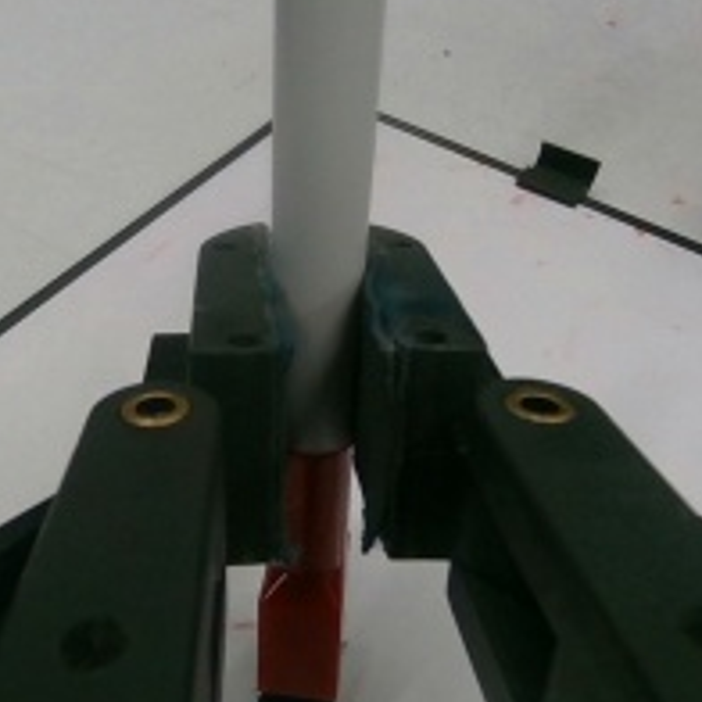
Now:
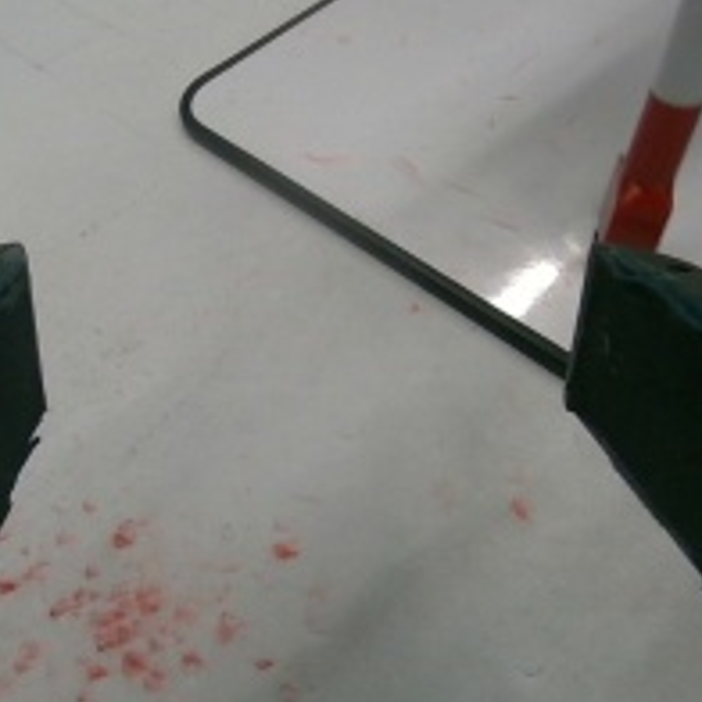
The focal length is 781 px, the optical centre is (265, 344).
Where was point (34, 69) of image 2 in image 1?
out of view
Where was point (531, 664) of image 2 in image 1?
out of view
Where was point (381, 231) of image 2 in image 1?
out of view
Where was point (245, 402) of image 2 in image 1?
out of view
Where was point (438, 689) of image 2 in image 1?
out of view
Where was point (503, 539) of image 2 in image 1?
out of view
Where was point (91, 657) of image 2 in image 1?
out of view
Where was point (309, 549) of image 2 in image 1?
out of view
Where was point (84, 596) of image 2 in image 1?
out of view
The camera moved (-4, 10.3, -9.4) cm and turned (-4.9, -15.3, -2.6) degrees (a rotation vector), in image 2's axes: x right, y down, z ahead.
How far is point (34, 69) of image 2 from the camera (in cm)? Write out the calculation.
Match in image 1: out of view, so can't triangulate
Depth by eye ≈ 26.5 cm
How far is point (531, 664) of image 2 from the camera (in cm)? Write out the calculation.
Match in image 1: out of view, so can't triangulate
Depth by eye ≈ 13.2 cm
